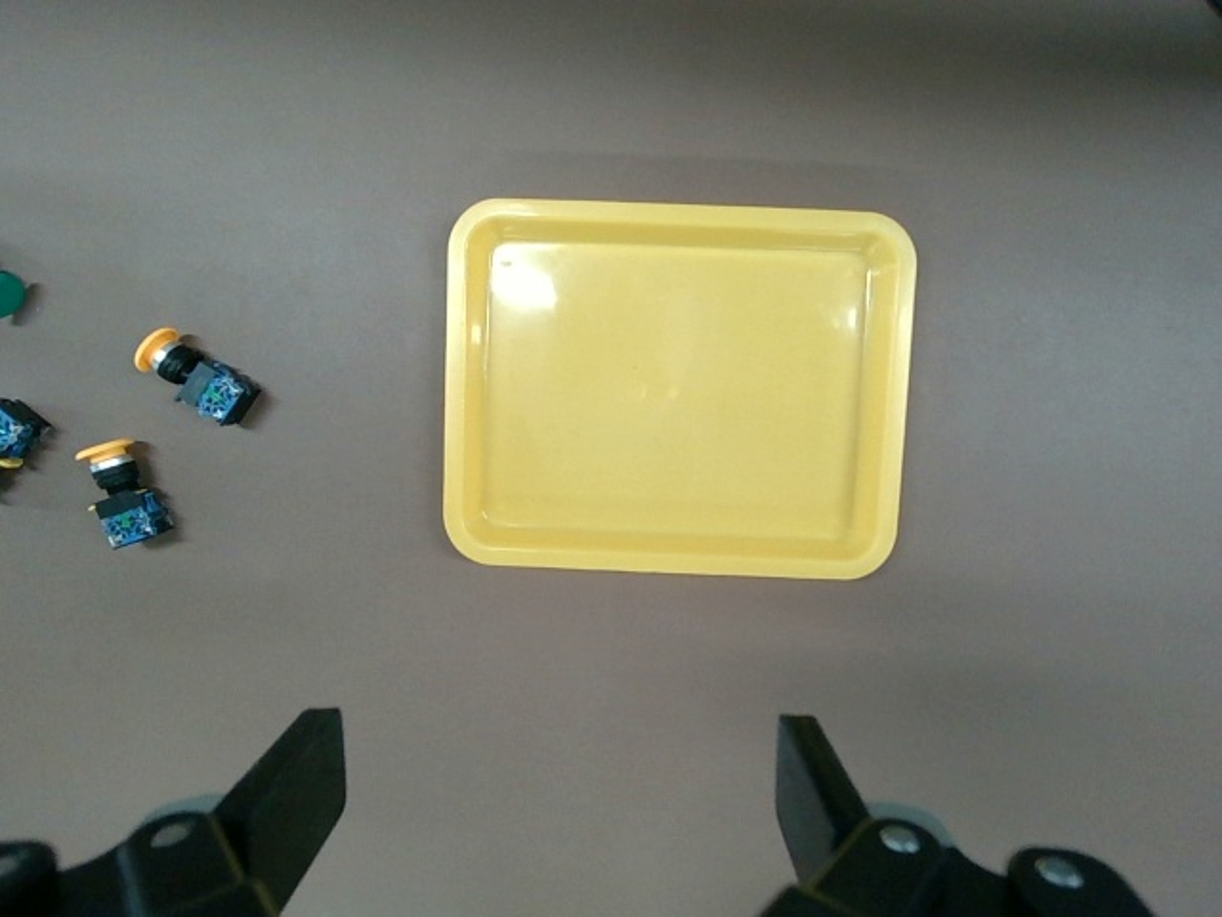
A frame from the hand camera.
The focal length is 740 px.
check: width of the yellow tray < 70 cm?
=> Yep
